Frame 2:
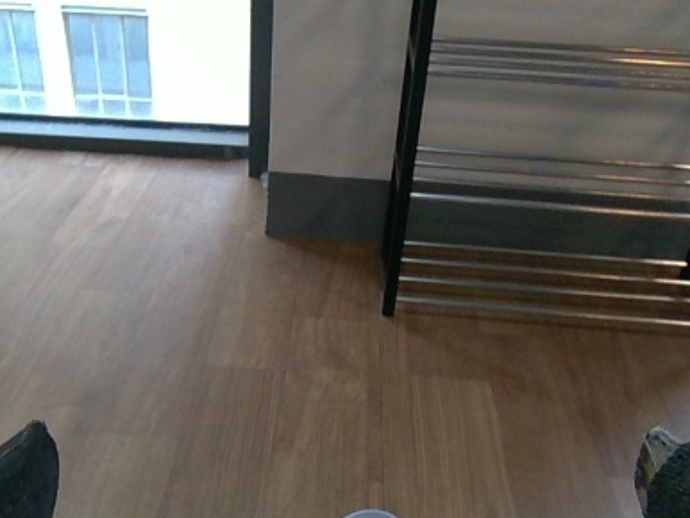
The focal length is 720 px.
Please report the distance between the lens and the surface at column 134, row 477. 71.7 centimetres
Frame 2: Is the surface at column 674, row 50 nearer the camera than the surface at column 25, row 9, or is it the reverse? The surface at column 674, row 50
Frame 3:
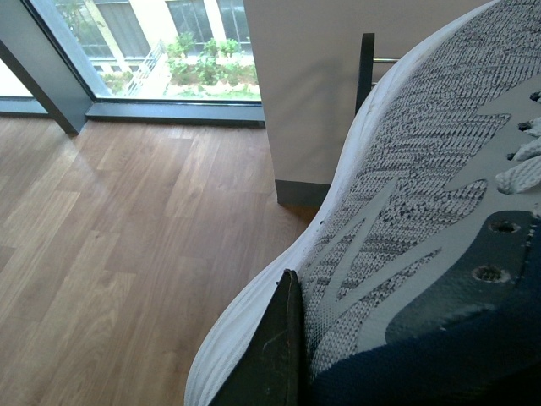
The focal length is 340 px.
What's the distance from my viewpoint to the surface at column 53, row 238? 102.7 centimetres
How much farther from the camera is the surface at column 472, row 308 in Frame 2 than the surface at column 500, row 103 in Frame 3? 93.9 centimetres
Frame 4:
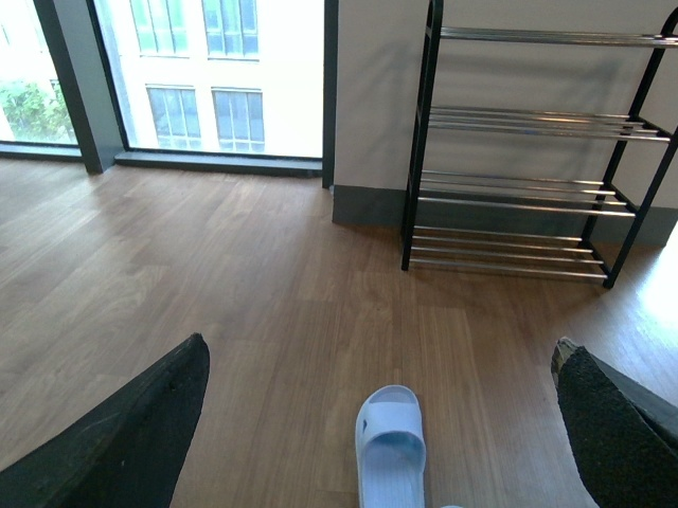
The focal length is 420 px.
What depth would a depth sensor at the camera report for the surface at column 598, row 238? 114.3 centimetres
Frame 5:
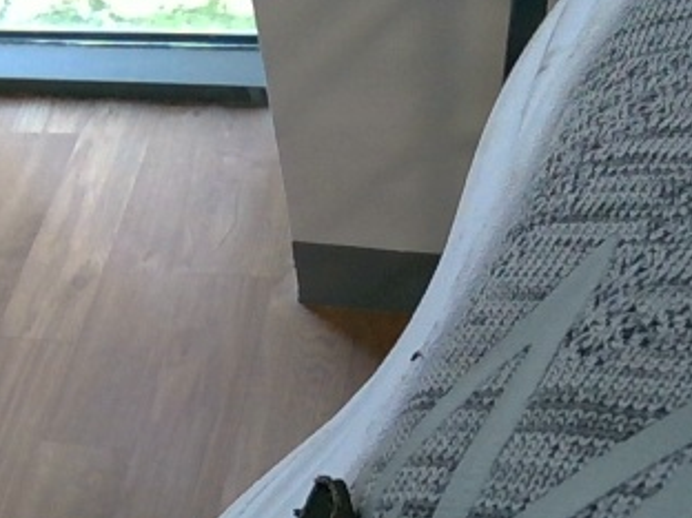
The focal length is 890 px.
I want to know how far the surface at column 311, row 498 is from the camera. 9.5 centimetres
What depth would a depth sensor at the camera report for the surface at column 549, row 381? 8.5 centimetres
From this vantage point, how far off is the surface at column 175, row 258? 102.8 centimetres
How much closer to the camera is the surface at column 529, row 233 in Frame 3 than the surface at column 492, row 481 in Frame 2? 69.0 centimetres
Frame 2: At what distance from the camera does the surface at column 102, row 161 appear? 149.5 centimetres
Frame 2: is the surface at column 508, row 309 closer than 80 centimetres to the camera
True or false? False
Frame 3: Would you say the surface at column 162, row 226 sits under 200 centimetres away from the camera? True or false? True
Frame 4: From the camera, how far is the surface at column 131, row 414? 7.1 centimetres
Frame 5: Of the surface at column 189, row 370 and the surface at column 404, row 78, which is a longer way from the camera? The surface at column 189, row 370
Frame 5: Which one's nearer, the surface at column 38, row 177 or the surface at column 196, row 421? The surface at column 196, row 421
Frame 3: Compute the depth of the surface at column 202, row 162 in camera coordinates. 112.9 centimetres
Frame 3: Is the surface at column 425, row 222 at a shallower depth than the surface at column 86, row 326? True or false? True
